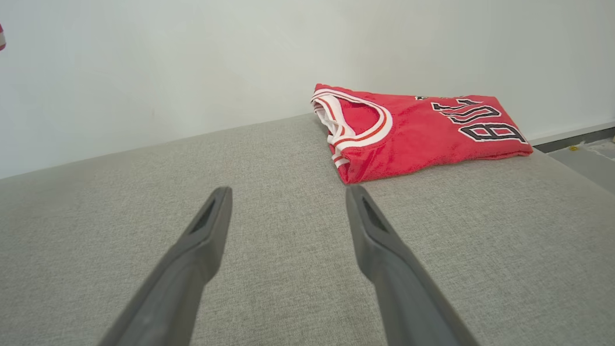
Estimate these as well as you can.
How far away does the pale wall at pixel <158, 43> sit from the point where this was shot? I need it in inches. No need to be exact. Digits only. 21
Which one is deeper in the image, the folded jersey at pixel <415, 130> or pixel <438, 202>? folded jersey at pixel <415, 130>
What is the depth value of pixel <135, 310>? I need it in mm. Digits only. 59
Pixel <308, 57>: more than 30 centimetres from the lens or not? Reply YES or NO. YES
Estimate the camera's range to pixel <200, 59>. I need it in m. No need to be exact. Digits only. 0.55
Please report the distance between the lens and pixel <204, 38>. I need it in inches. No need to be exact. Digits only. 21
